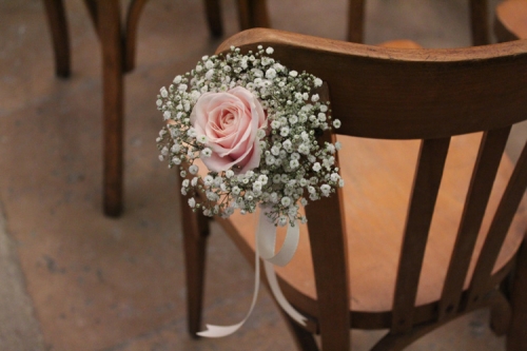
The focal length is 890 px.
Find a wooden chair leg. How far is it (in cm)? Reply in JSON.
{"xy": [194, 264], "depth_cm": 150.4}
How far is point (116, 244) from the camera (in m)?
1.857
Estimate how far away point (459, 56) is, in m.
0.839
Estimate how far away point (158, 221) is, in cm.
190.6
